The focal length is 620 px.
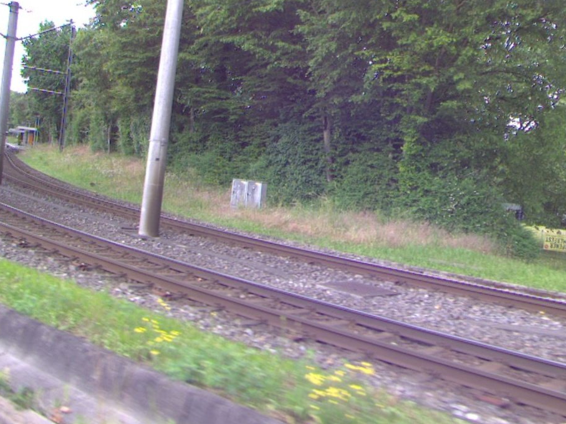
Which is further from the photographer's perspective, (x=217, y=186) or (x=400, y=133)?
(x=217, y=186)

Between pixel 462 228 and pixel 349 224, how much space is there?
376 cm

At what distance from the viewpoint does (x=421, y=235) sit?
61.3 ft

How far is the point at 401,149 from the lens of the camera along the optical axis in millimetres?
19607

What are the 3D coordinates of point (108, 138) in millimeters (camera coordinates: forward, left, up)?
(42465, 11573, 4777)

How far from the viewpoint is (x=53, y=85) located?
62.9 meters

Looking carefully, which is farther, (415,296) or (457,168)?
(457,168)

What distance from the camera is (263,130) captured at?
25330 mm

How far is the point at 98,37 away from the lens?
33.9m

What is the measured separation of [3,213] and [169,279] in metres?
8.92

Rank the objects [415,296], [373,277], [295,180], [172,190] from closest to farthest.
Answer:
[415,296] < [373,277] < [295,180] < [172,190]

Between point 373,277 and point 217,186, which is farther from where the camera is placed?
point 217,186

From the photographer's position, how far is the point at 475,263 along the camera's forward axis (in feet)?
46.4

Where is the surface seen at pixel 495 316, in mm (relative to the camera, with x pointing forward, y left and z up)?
(8254, -2930, -1388)

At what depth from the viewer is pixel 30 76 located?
213 ft

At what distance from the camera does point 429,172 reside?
770 inches

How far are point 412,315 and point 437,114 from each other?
44.8 ft

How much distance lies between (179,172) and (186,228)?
13643 mm

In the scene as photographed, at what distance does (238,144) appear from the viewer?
88.4 feet

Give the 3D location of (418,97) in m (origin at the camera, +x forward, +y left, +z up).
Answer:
(17.56, -3.96, 3.22)

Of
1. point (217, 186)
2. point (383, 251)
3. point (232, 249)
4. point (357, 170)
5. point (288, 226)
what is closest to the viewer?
point (232, 249)

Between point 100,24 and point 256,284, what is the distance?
24.7 metres

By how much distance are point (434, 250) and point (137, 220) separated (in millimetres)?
7999
